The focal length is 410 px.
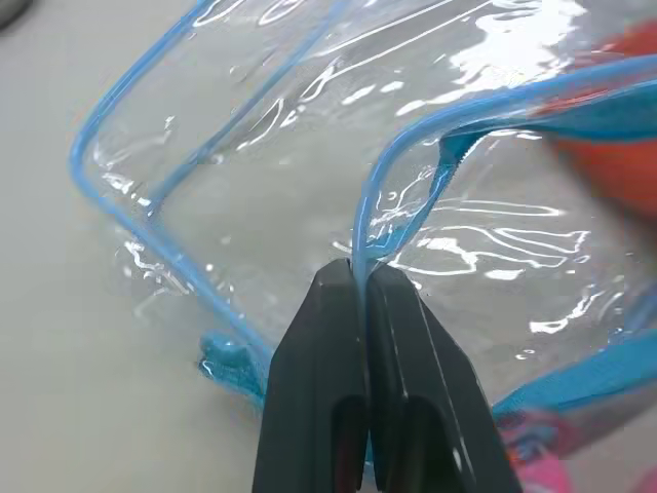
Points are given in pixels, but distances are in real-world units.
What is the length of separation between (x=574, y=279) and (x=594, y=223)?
23 millimetres

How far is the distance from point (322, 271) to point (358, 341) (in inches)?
0.91

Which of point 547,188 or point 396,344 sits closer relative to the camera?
point 396,344

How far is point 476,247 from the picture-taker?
0.134 metres

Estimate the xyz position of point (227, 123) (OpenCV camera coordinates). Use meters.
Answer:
(-0.045, -0.055, 0.179)

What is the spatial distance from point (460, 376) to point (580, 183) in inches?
4.35

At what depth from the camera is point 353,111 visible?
0.172 meters

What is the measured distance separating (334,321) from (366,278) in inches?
0.69

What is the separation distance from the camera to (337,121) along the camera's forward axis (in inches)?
6.76

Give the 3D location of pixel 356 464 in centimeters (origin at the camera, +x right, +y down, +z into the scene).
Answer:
(0.4, 3.4, 6.3)

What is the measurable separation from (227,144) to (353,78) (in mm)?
63

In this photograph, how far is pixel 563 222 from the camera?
13.8 cm

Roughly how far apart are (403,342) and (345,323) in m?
0.010

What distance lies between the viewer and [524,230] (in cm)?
13.7

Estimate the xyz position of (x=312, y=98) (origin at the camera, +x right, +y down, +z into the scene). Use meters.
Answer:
(-0.007, -0.066, 0.178)

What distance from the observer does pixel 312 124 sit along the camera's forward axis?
0.173 metres

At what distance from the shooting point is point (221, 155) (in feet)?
0.575

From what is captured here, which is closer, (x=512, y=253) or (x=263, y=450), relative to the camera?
(x=263, y=450)

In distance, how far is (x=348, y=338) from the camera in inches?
2.58

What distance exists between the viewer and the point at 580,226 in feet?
0.447
